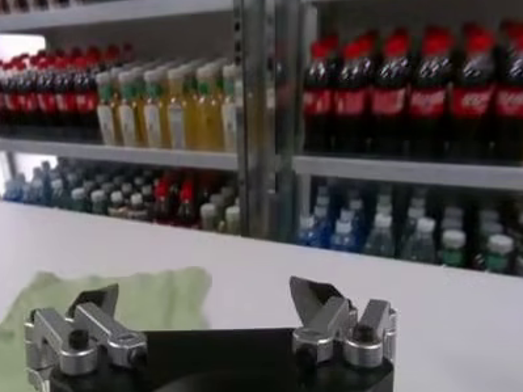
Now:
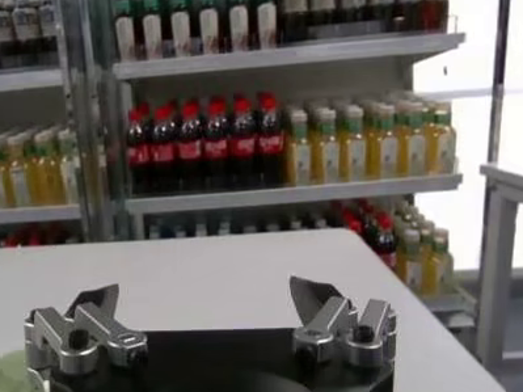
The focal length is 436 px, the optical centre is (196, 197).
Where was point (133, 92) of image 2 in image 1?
[319, 18]
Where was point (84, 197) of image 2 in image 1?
[244, 146]
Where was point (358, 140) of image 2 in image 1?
out of view
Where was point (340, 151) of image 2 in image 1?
out of view
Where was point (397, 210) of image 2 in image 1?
out of view
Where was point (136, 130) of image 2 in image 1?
[318, 69]
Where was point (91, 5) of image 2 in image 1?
out of view
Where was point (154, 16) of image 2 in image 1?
out of view
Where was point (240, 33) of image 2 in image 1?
out of view
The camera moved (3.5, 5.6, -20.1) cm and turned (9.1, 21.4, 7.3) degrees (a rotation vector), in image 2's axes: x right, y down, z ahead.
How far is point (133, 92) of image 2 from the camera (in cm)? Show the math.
In image 1: (319, 18)
Lens distortion: small
Without the rotation = (319, 18) rotated by (-9.1, -21.4, -7.3) degrees = (133, 95)
Shift in y = 95 - 92 = 3 px, too small to triangulate
Depth by eye: about 140.8 cm
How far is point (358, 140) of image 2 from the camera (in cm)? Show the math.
In image 1: out of view, so can't triangulate
Depth by eye: about 111.5 cm
